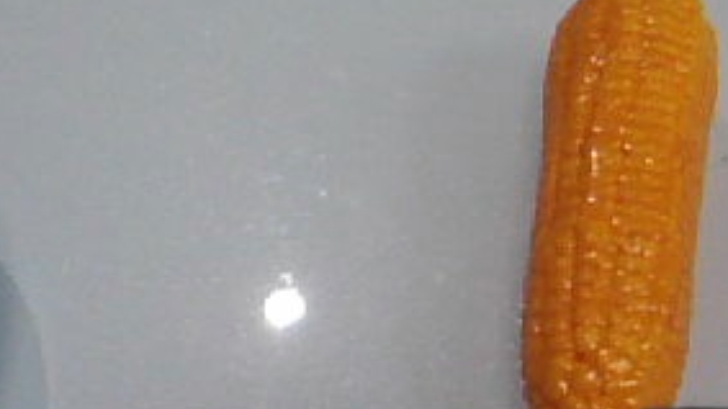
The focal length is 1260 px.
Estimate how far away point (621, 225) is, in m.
0.291
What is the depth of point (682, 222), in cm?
29.7
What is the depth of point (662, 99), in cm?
30.9
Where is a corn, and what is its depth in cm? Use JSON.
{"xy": [634, 47], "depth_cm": 31.8}
